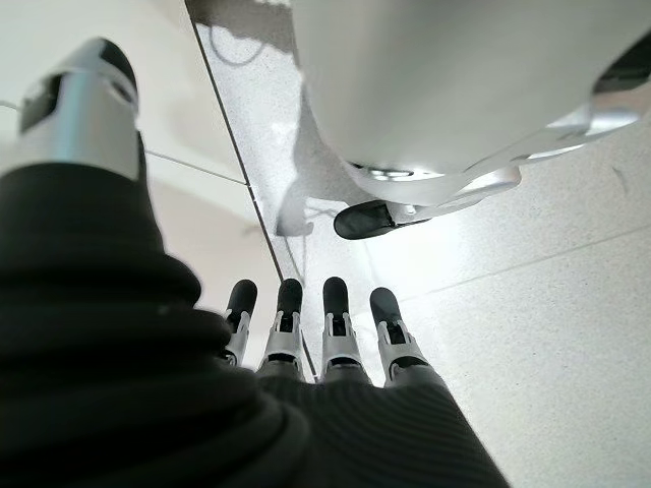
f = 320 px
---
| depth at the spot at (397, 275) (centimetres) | 58.6 |
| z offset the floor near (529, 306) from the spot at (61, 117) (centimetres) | 49.8 |
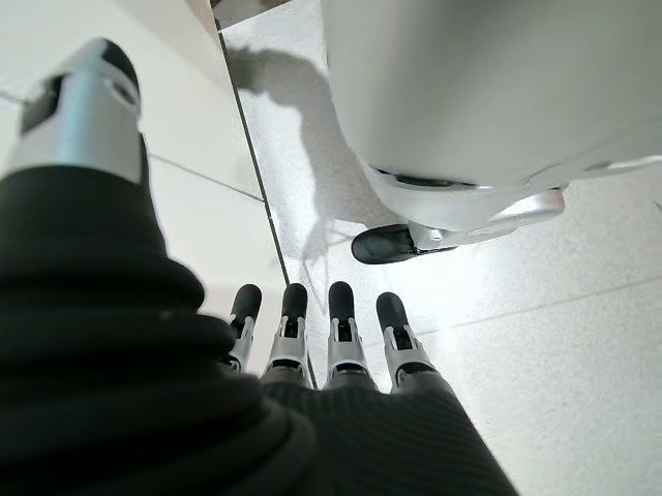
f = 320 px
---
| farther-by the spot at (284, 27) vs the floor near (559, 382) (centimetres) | 11.4 |
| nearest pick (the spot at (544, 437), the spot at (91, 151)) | spot at (91, 151) |
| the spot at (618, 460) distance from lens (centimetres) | 49.8 |
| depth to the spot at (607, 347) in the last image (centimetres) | 51.6 |
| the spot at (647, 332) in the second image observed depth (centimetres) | 51.0 |
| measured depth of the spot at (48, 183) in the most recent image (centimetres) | 5.8 |
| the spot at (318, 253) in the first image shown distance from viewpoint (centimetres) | 60.1 |
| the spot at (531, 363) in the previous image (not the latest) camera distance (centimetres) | 55.9 |
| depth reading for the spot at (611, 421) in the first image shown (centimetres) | 54.4 |
